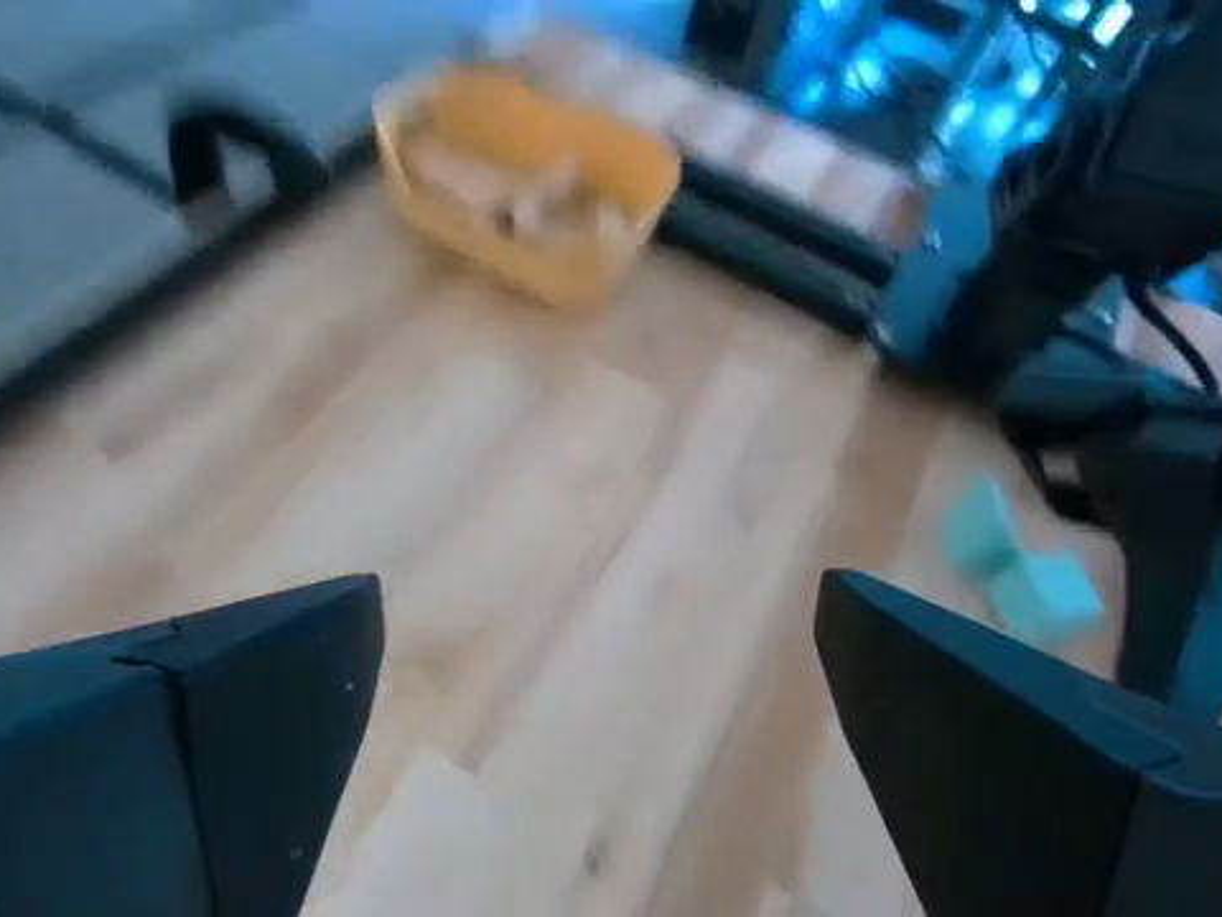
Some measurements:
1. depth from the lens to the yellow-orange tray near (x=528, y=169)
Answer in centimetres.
Maybe 48.6 cm.
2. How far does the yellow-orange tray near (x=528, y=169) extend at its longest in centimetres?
That's around 16.5 cm.
